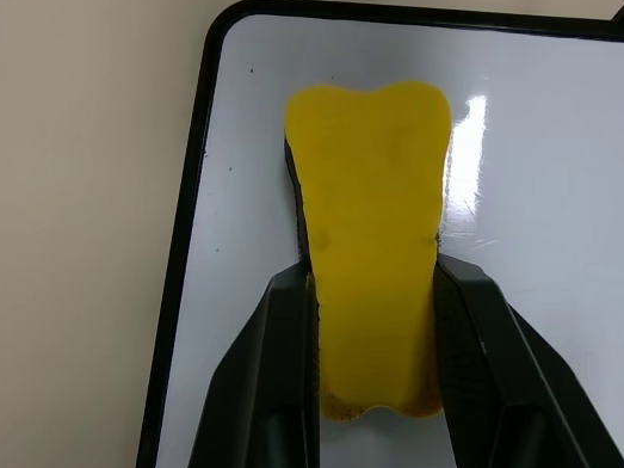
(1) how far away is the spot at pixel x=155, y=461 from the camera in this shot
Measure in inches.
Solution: 4.0 inches
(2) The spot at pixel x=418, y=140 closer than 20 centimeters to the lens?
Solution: yes
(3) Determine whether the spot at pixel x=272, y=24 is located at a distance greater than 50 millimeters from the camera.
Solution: yes
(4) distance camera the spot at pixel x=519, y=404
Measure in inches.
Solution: 2.4 inches
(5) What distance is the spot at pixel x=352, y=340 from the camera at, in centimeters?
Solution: 8.8 centimeters
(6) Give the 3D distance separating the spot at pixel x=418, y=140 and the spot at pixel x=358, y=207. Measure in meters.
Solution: 0.019 meters
